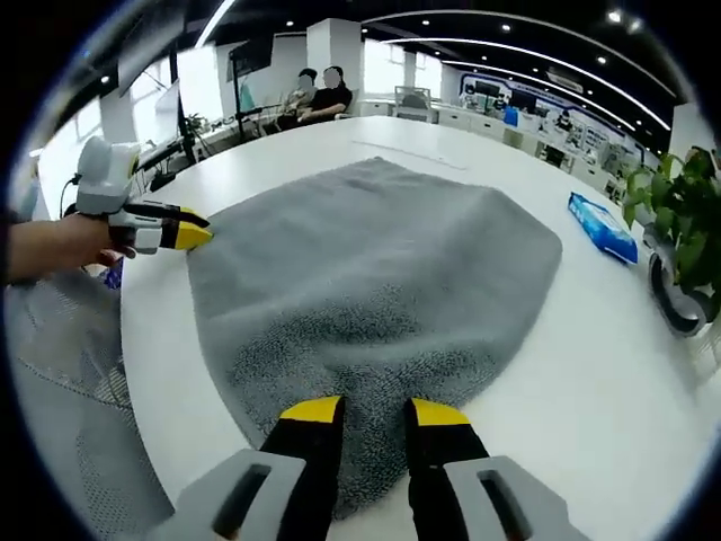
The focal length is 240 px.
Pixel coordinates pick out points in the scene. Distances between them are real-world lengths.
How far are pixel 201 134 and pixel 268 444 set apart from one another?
281.9 cm

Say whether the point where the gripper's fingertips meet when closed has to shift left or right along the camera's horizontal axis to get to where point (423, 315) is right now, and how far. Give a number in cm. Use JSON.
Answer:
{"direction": "right", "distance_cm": 2.0}

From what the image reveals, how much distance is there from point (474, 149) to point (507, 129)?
208.0 cm

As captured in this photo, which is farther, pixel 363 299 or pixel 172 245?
pixel 172 245

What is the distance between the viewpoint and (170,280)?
18.5cm

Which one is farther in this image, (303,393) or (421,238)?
(421,238)

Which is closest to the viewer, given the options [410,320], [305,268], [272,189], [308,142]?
[410,320]

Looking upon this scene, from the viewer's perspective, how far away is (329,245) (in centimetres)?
19.8

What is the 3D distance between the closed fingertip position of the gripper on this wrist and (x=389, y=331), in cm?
3.1

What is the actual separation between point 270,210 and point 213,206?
0.131 meters

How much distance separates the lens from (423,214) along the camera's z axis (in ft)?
0.752

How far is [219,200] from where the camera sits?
30.7 centimetres

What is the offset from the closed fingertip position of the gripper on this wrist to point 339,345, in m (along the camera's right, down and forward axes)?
(-0.029, -0.024, 0.001)

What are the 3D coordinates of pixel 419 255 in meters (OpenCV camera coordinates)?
(0.036, -0.025, 0.175)

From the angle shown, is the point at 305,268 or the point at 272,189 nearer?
the point at 305,268

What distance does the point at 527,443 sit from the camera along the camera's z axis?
0.310 ft

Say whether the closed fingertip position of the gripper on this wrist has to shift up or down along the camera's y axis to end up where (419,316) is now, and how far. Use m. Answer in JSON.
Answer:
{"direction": "up", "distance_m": 0.038}

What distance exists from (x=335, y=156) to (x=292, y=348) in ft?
1.399

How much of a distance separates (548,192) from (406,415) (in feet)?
1.740

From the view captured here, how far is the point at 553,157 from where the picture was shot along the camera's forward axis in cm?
334.4

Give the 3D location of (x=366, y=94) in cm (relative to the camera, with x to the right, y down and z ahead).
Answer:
(-9.4, -397.8, 365.8)

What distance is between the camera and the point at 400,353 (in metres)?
0.124

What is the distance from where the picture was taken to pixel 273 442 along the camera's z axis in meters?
0.066

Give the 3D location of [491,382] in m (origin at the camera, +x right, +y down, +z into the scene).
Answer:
(0.072, 0.057, 0.122)

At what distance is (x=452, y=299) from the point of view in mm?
154

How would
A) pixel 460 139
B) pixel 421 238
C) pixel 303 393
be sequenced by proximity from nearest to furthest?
pixel 303 393, pixel 421 238, pixel 460 139

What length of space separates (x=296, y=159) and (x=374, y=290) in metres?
0.415
